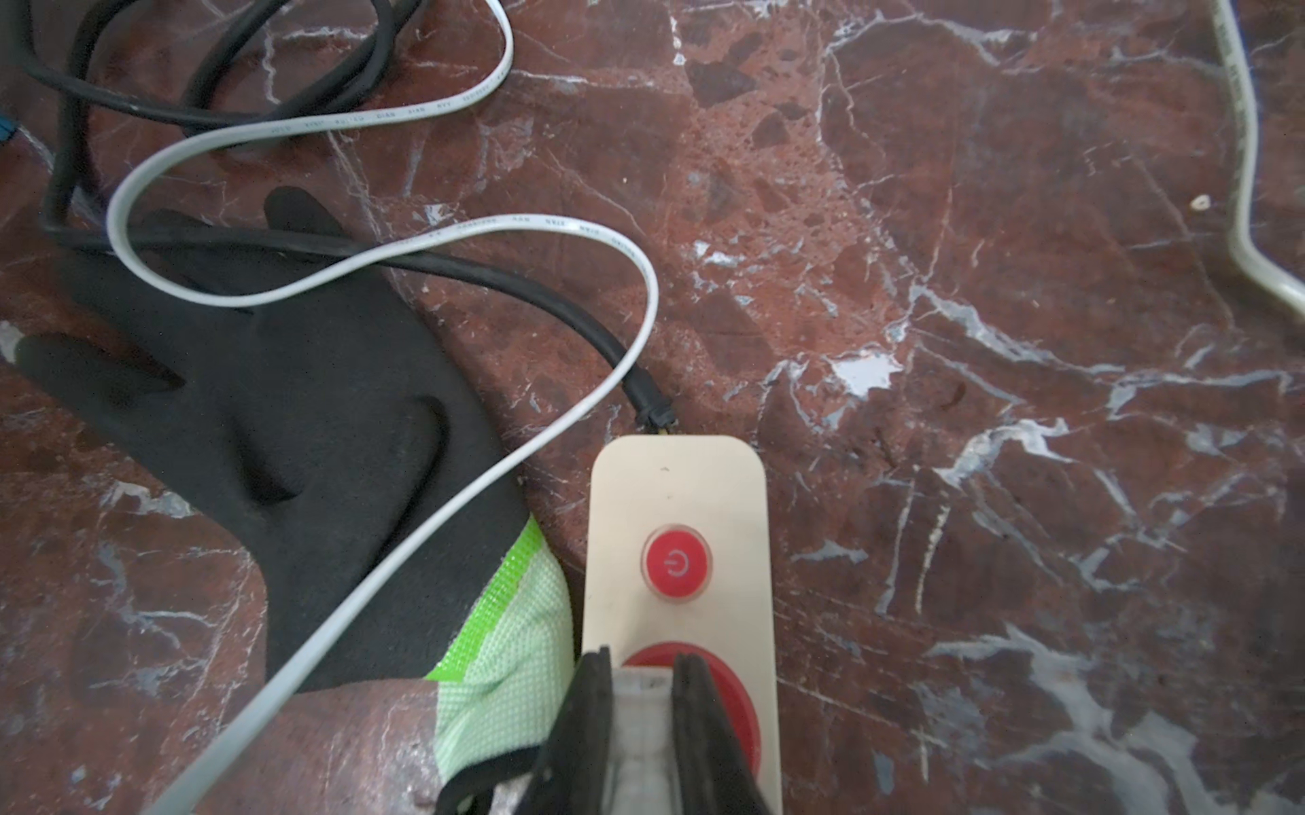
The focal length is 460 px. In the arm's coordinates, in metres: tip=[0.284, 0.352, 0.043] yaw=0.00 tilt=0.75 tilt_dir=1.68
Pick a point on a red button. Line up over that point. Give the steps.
Red button: at (677, 555)
Spot straight below the gripper: (640, 672)
Offset right in the picture ≈ 0.007 m
Offset up in the picture ≈ 0.022 m
Picture right, in the arm's axes = (cos(yaw), sin(yaw)) = (cos(0.00), sin(0.00)) = (1.000, 0.000)
Picture up, in the arm's axes = (-sin(yaw), cos(yaw)) = (0.000, 1.000)
Move = offset right × picture right + offset up × picture up = 0.007 × (1.000, 0.000) + 0.022 × (0.000, 1.000) = (0.007, 0.022) m
New position = tip + move = (0.284, 0.352) + (0.007, 0.022) = (0.291, 0.374) m
Distance to move = √(0.007² + 0.022²) = 0.023 m
Lined up before moving (within 0.02 m)? 0.023 ≥ 0.02, so no
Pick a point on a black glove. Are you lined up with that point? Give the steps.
Black glove: at (315, 422)
Spot straight below the gripper: (640, 672)
Offset right in the picture ≈ -0.114 m
Offset up in the picture ≈ 0.060 m
Picture right, in the arm's axes = (cos(yaw), sin(yaw)) = (cos(0.00), sin(0.00)) = (1.000, 0.000)
Picture up, in the arm's axes = (-sin(yaw), cos(yaw)) = (0.000, 1.000)
Move = offset right × picture right + offset up × picture up = -0.114 × (1.000, 0.000) + 0.060 × (0.000, 1.000) = (-0.114, 0.060) m
New position = tip + move = (0.284, 0.352) + (-0.114, 0.060) = (0.170, 0.412) m
Distance to move = √((-0.114)² + 0.060²) = 0.129 m
Lined up (within 0.02 m)? 0.129 ≥ 0.02, so no
